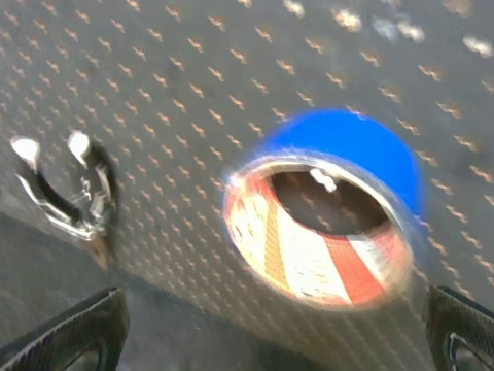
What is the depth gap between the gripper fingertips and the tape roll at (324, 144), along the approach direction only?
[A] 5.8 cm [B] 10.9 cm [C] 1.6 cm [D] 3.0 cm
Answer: [A] 5.8 cm
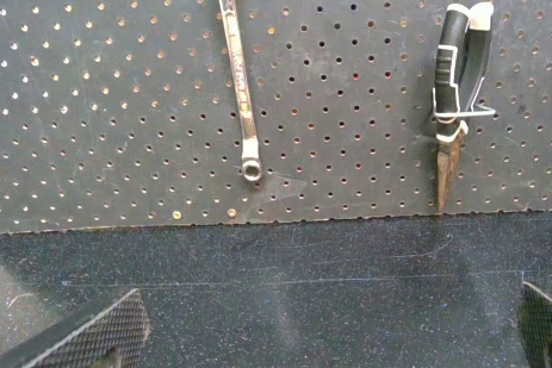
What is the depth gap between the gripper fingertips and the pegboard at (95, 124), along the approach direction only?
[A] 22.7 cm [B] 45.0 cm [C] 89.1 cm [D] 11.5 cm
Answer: [A] 22.7 cm
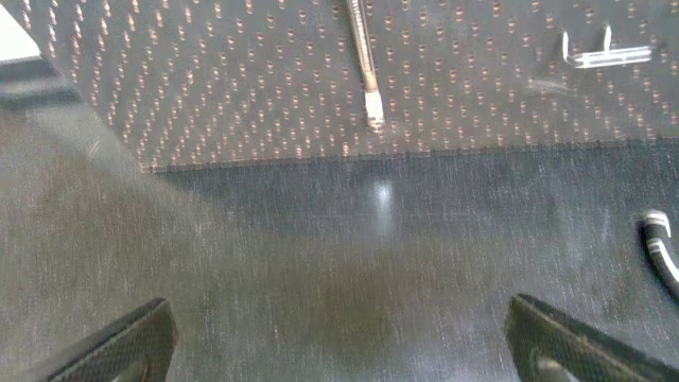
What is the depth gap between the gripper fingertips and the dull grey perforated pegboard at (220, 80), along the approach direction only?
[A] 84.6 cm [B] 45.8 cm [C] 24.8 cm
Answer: [C] 24.8 cm
